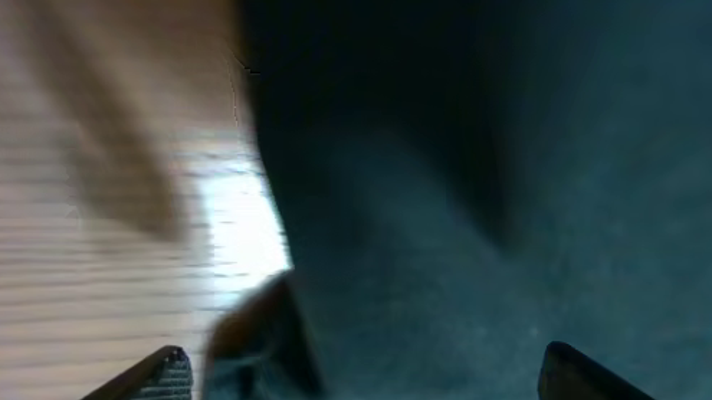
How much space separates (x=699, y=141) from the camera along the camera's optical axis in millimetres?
125

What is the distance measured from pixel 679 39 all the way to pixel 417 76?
0.065 meters

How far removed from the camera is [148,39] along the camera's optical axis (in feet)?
0.306

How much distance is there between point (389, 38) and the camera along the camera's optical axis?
0.101 m

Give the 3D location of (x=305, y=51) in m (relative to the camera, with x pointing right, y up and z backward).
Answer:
(-0.011, 0.032, -0.099)

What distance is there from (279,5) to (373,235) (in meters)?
0.058

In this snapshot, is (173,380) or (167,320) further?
(167,320)

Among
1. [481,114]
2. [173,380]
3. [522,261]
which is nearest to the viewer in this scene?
[173,380]

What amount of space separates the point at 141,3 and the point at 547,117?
3.67 inches

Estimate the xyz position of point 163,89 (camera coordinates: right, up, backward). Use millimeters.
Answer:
(-40, 23, -98)

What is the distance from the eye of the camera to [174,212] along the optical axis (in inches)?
4.34

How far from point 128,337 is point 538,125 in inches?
4.67

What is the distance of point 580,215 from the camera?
0.422ft

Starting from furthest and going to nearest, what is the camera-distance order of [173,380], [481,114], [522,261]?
[522,261] > [481,114] > [173,380]

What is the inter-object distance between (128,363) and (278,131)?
7.7 cm

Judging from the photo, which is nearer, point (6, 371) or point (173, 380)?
point (173, 380)

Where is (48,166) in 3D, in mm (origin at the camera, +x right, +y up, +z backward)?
(-67, 7, -100)

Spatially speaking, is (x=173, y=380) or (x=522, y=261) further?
(x=522, y=261)

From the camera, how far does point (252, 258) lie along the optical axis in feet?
0.389

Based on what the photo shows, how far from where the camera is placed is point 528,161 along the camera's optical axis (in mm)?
118

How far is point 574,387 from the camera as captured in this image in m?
0.079

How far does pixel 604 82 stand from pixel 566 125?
0.044ft

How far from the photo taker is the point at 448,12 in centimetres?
10.0
